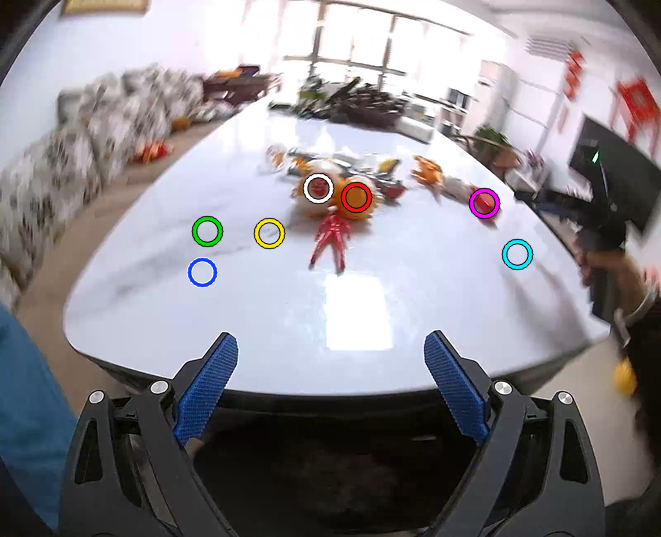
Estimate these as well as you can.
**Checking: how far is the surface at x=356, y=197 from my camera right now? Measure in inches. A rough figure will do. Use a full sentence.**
Looking through the camera, the surface at x=356, y=197 is about 10 inches away.

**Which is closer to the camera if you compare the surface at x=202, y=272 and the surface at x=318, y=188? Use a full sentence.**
When the surface at x=202, y=272 and the surface at x=318, y=188 are compared by distance to the camera, the closer is the surface at x=202, y=272.

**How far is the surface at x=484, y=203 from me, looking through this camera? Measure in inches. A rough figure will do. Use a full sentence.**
The range from the camera to the surface at x=484, y=203 is 14 inches.

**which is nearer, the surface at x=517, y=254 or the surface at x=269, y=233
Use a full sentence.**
In the comparison between the surface at x=517, y=254 and the surface at x=269, y=233, the closer to the camera is the surface at x=269, y=233.

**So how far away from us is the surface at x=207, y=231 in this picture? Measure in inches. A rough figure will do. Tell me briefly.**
The surface at x=207, y=231 sits 10 inches from the camera.

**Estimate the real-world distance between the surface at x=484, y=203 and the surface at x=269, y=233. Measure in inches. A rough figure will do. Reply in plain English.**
Straight-line distance, the surface at x=484, y=203 to the surface at x=269, y=233: 13 inches.

